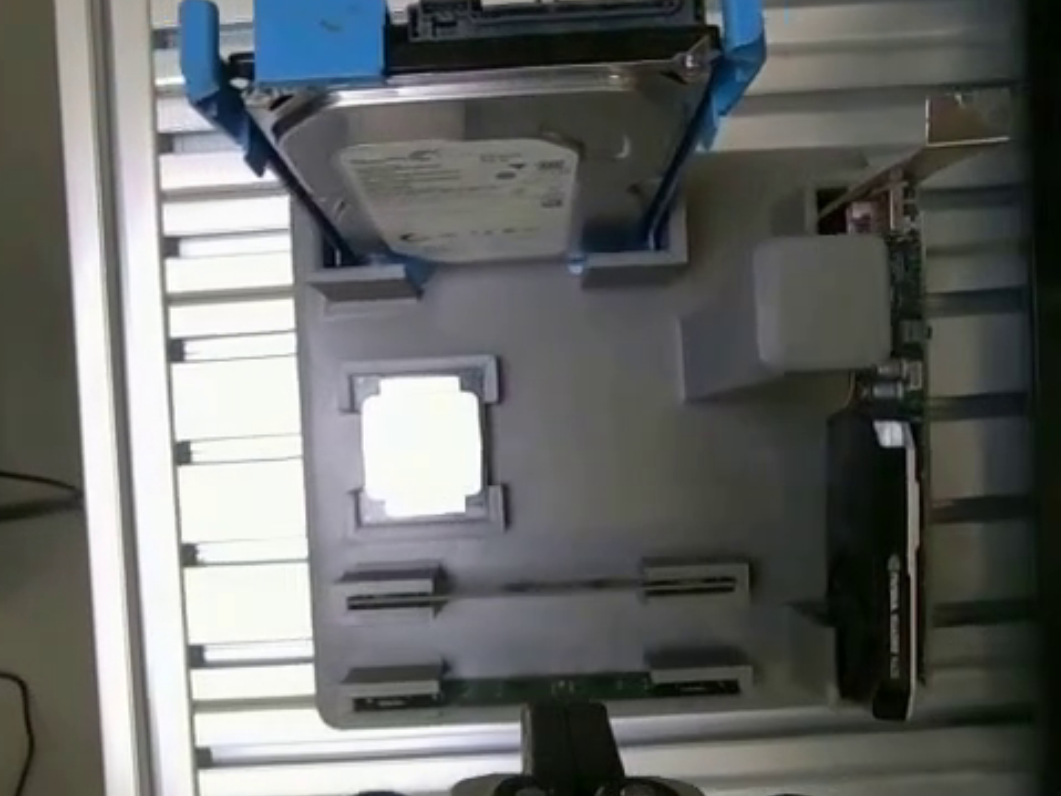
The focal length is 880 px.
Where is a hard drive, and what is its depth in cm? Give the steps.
Location: (459, 129)
Edges: (236, 137), (727, 112)
Size in pixels = √((727 − 236)² + (137 − 112)²) = 492 px
Physical size ≈ 11.1 cm
Depth = focal length × physical size ÷ size in pixels = 880 × 11.1 ÷ 492 = 19.9 cm
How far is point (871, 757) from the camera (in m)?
0.333
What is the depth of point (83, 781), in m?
1.235
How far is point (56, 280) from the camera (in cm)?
118.5
